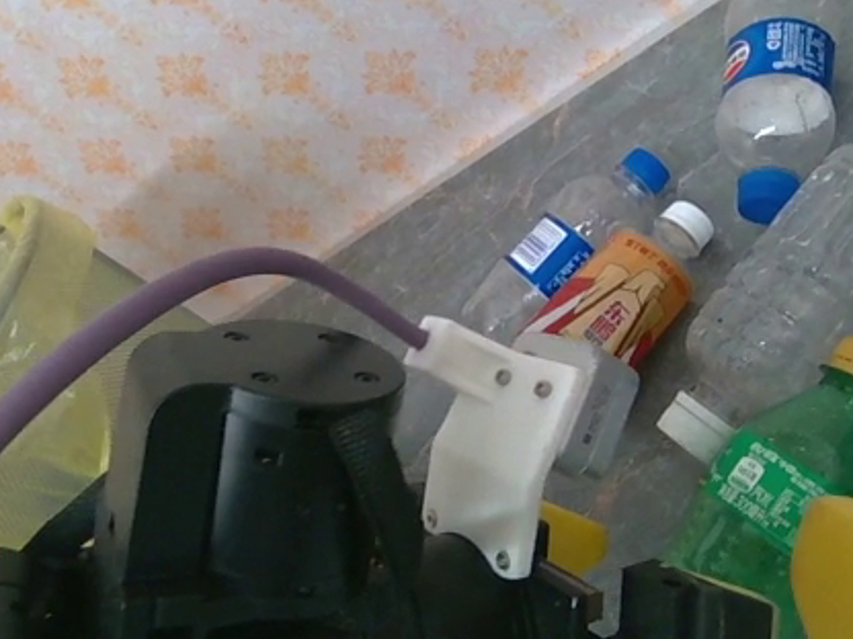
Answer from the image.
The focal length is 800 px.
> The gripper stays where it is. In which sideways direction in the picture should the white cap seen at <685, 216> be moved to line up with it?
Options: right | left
left
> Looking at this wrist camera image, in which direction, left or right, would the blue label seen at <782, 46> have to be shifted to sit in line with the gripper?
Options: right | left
left
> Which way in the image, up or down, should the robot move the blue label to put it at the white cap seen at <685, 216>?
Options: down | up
down
